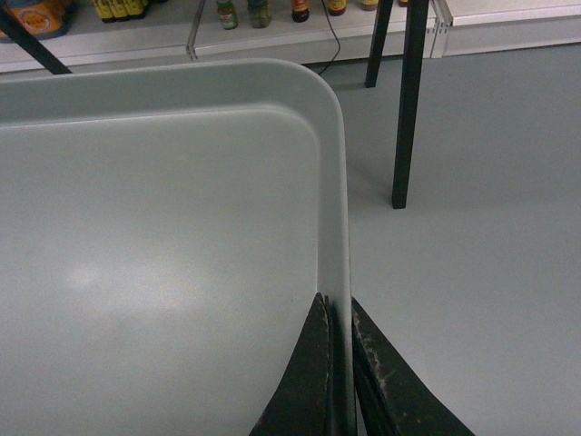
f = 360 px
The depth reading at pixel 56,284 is 11.3 cm.
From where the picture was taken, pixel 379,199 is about 109.9 cm away.
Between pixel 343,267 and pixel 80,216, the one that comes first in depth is pixel 343,267.
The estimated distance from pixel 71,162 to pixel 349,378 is 12.6 cm.
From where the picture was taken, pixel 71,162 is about 13.6 cm away.
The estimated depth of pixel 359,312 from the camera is 8.2 cm.
